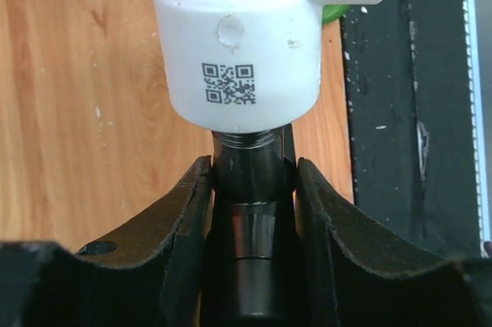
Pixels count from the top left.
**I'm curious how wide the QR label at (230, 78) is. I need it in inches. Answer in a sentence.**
The true width of the QR label at (230, 78) is 0.4 in.

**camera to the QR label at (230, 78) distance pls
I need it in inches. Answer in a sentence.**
Looking through the camera, the QR label at (230, 78) is about 3.5 in away.

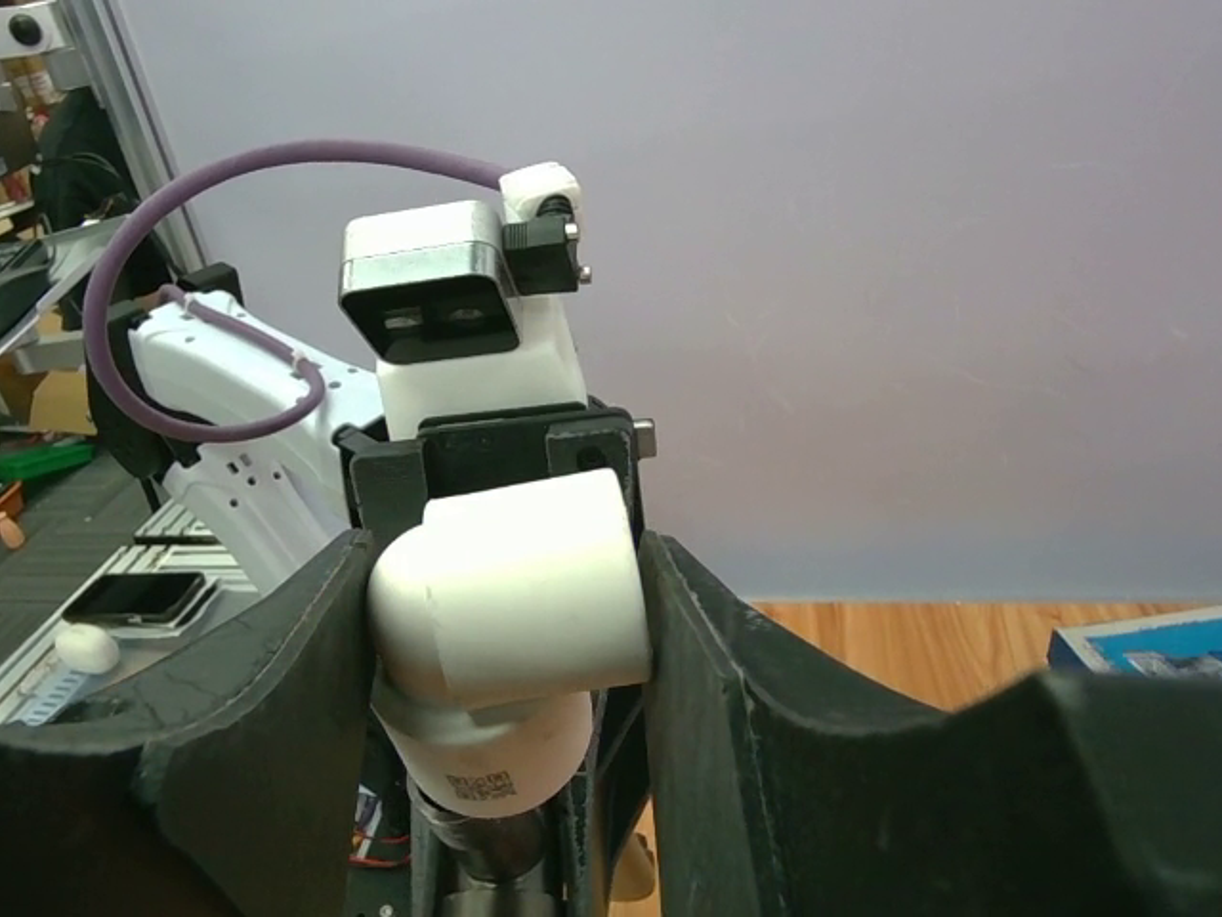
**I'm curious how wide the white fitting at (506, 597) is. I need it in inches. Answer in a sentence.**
The true width of the white fitting at (506, 597) is 1.6 in.

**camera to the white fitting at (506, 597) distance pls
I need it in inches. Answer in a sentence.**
Looking through the camera, the white fitting at (506, 597) is about 4.6 in away.

